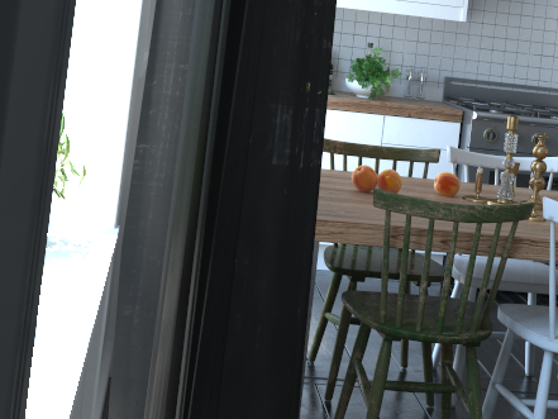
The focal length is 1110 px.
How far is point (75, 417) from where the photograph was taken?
2.57 meters

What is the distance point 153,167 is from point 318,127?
25.2 inches

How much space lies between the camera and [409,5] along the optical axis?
568 centimetres

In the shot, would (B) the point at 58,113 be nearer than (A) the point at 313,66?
No

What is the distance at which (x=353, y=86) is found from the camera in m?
5.75

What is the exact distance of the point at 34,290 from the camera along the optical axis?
0.87 metres

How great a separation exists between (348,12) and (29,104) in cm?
538

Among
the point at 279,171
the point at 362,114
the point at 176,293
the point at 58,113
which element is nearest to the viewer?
the point at 279,171

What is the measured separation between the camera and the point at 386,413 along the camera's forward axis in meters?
3.89

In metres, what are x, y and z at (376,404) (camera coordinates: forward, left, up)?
(3.26, -0.27, -0.53)

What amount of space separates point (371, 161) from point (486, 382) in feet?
5.45

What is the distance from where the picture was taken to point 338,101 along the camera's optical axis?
18.4ft

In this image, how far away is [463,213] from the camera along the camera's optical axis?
3.09m

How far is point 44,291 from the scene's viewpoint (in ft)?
6.40

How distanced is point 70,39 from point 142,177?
289 millimetres

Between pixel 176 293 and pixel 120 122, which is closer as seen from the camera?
pixel 176 293

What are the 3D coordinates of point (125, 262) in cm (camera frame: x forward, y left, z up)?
(116, 15, -5)

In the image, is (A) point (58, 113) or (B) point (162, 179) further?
(B) point (162, 179)

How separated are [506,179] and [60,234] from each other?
70.9 inches

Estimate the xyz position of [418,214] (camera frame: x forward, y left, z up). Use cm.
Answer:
(310, -38, -1)

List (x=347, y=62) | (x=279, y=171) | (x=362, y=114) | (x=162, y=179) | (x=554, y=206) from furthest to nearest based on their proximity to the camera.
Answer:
1. (x=347, y=62)
2. (x=362, y=114)
3. (x=554, y=206)
4. (x=162, y=179)
5. (x=279, y=171)

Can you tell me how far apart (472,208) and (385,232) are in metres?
0.25

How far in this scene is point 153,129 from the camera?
3.72 ft
